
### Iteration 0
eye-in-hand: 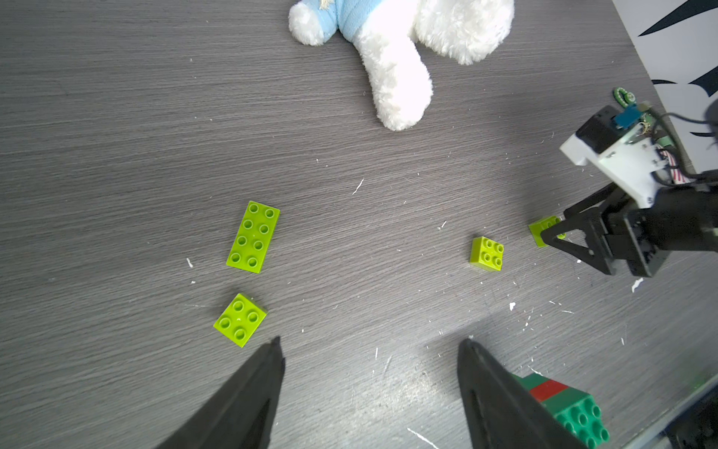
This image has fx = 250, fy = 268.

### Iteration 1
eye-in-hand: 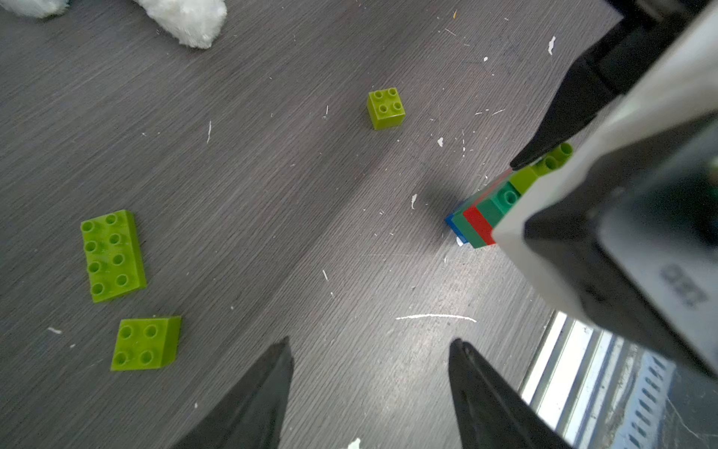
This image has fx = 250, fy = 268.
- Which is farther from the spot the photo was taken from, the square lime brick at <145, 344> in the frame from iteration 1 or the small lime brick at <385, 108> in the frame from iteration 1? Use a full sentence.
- Given the square lime brick at <145, 344> in the frame from iteration 1 and the small lime brick at <385, 108> in the frame from iteration 1, the farther one from the lens is the small lime brick.
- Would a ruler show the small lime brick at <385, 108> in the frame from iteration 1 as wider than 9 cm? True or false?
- False.
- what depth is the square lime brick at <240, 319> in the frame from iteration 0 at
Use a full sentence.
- In camera coordinates, the square lime brick at <240, 319> in the frame from iteration 0 has a depth of 22.4 cm.
